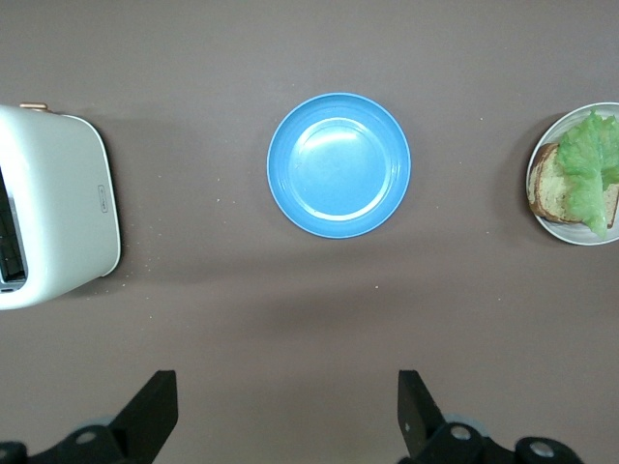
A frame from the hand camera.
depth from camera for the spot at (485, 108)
The scene depth at the spot at (485, 108) is 52.6 cm.
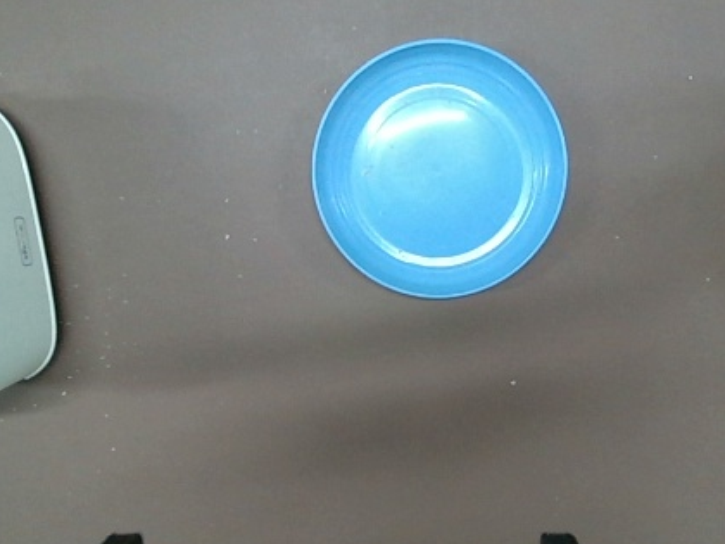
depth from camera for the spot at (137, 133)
The scene depth at the spot at (137, 133) is 54.8 cm.
